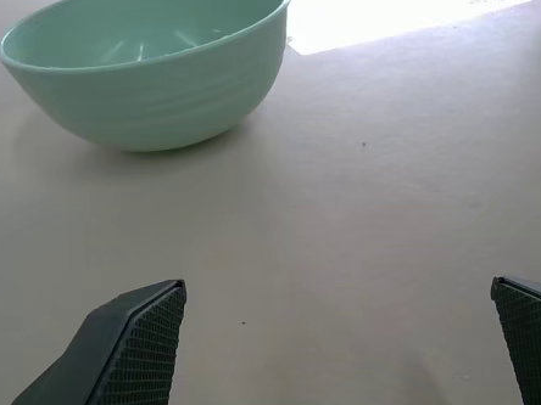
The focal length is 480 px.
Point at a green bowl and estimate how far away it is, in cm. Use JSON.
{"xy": [156, 62], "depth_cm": 17.1}
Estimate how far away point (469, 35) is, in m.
0.302
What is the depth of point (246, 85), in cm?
20.5
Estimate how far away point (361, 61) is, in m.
0.288
